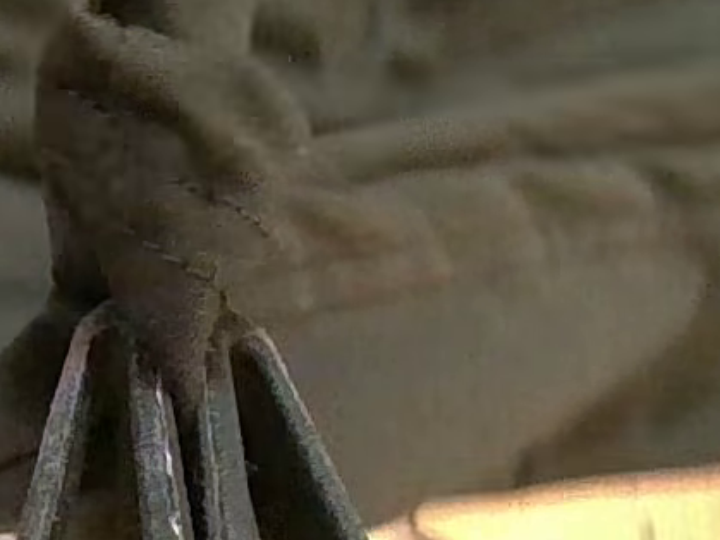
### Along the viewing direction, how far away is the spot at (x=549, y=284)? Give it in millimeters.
232

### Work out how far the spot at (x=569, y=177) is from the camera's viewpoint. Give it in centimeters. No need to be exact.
24

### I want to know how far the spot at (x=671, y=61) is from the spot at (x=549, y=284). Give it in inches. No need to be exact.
3

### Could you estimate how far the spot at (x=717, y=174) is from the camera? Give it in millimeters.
254

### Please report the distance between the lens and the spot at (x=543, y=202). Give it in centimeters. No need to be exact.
23

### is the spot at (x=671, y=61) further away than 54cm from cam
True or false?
False.

